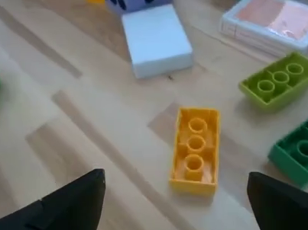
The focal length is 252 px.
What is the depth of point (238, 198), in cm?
17.5
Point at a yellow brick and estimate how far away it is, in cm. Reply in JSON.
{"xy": [195, 148], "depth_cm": 18.3}
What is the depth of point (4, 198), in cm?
19.7
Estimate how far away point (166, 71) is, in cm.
24.7
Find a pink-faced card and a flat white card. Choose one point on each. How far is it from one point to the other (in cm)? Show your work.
Pink-faced card: at (277, 20), depth ≈ 25.1 cm
Flat white card: at (155, 40), depth ≈ 25.3 cm
Gap across the image ≈ 12.5 cm
Depth gap = 25.3 - 25.1 = 0.2 cm
Distance = sqrt(gap across the image^2 + depth gap^2) = sqrt(12.5^2 + 0.2^2) = 12.5 cm
